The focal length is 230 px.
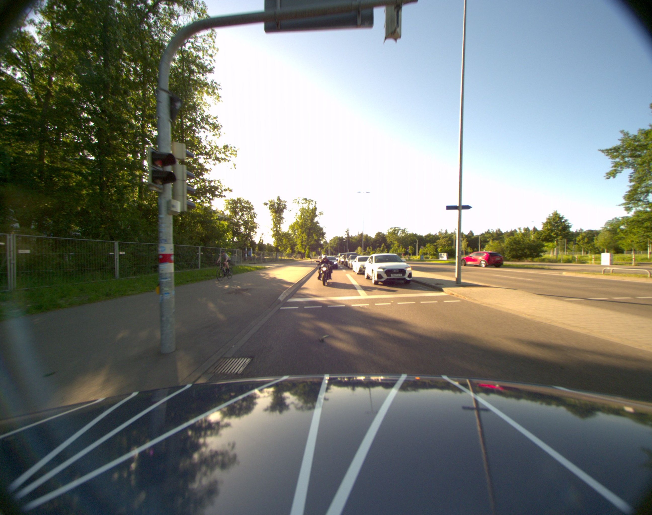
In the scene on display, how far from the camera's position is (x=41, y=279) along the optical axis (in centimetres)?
891

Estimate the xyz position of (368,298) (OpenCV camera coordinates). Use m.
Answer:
(1.50, 1.41, 8.33)

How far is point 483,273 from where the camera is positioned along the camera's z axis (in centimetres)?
1684

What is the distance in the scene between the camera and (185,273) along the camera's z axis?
48.2 ft

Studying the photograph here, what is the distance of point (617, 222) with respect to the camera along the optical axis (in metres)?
26.1

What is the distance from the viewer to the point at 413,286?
35.9ft

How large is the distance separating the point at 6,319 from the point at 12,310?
855 mm

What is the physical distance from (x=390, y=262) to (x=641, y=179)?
31900 mm

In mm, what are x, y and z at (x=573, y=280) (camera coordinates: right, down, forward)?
(12892, 1059, 11974)

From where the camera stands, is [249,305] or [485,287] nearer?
[249,305]

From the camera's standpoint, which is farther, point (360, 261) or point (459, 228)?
point (360, 261)

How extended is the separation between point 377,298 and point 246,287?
611 cm

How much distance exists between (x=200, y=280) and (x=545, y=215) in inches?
1561

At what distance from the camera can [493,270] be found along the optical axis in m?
18.6

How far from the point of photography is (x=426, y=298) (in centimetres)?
790

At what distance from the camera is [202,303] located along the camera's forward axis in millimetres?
7587

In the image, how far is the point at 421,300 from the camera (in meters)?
7.84

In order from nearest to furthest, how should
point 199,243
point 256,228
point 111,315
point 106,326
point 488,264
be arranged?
point 106,326
point 111,315
point 199,243
point 488,264
point 256,228

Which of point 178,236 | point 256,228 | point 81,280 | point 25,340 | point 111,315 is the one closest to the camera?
point 25,340

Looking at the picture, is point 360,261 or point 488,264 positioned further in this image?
point 488,264

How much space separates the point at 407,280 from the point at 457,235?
284cm

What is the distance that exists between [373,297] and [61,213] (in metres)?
14.9

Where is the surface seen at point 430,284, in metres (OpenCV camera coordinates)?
(4.73, 1.13, 10.56)
